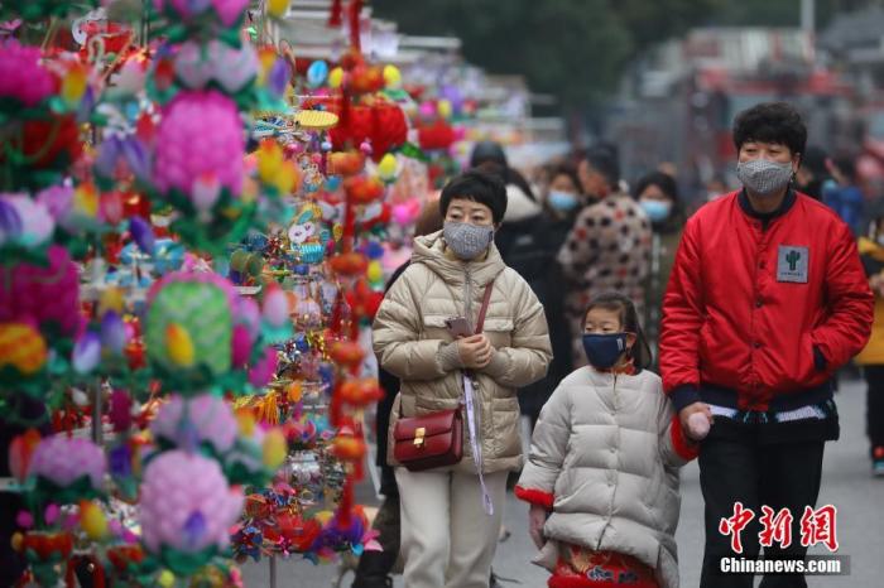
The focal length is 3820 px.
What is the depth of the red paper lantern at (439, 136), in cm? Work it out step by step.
Endpoints: (417, 135), (457, 136)
True size ≈ 31.0 cm
Apparent size = sqrt((457 - 417)^2 + (136 - 135)^2) = 40 px
Distance from the camera = focal length * true size / apparent size = 3820 * 31.0 / 40 = 2960.5 cm
